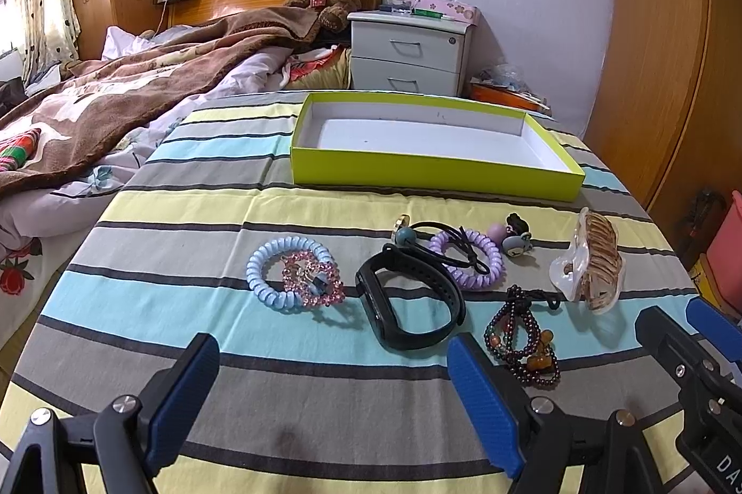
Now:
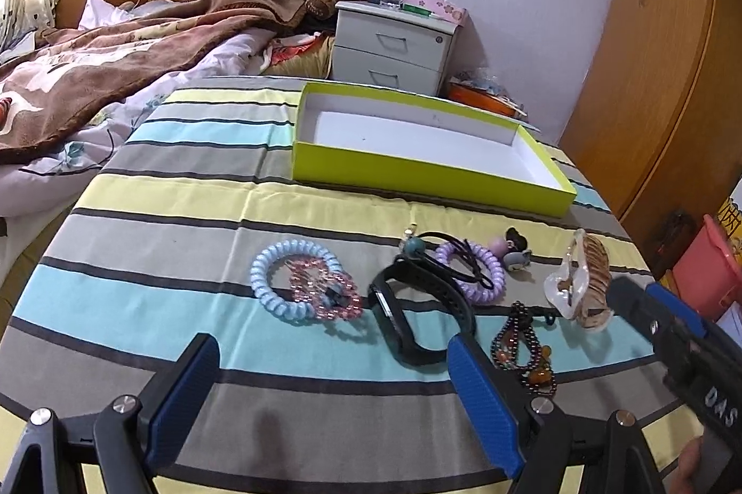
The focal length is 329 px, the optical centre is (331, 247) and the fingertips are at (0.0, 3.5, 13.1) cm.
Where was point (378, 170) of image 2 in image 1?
[374, 168]
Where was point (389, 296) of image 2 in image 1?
[373, 284]
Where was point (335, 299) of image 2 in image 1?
[322, 287]
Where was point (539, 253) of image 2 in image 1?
[545, 238]
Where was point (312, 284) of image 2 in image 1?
[300, 274]
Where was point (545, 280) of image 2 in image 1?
[551, 264]
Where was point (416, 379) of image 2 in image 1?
[401, 363]
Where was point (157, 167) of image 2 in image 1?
[172, 182]
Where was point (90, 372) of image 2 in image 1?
[103, 359]
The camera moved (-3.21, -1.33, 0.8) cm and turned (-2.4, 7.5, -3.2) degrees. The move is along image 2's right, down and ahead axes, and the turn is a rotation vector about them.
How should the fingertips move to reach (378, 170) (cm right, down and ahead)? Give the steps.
Same point in image 1: (374, 168)
Lens distortion: small
With the camera's turn undone = (374, 168) rotated by (2.4, -7.5, 3.2) degrees = (336, 155)
Disparity in x = 336 - 378 = -42 px
Pixels from centre = 336 - 331 = 5 px
Depth = (focal length * move right - pixels from centre * move ahead) / disparity = (329 * (-3.21) - 5 * 0.8) / (-42) = (-1056.09 - 4) / (-42) = -1060.09 / (-42) = 25.2 cm
Right of the camera = (x - centre x) * depth / focal length = (378 - 331) * 25.2 / 329 = 3.6 cm
Down from the camera = (y - centre y) * depth / focal length = (170 - 247) * 25.2 / 329 = -5.9 cm
From the fingertips = (right, down, depth) - fingertips = (3.6, -5.9, 25.2) - (0.0, 3.5, 13.1) = (3.6, -9.4, 12.1) cm
Between the fingers? no
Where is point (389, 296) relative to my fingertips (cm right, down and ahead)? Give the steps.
Same point in image 1: (373, 284)
Lens distortion: small
With the camera's turn undone = (373, 284) rotated by (2.4, -7.5, 3.2) degrees = (328, 271)
Disparity in x = 328 - 389 = -61 px
Pixels from centre = 328 - 331 = -3 px
Depth = (focal length * move right - pixels from centre * move ahead) / disparity = (329 * (-3.21) - (-3) * 0.8) / (-61) = (-1056.09 - (-2.4)) / (-61) = -1053.69 / (-61) = 17.3 cm
Right of the camera = (x - centre x) * depth / focal length = (389 - 331) * 17.3 / 329 = 3.0 cm
Down from the camera = (y - centre y) * depth / focal length = (296 - 247) * 17.3 / 329 = 2.6 cm
From the fingertips = (right, down, depth) - fingertips = (3.0, 2.6, 17.3) - (0.0, 3.5, 13.1) = (3.0, -0.9, 4.2) cm
Between the fingers? no
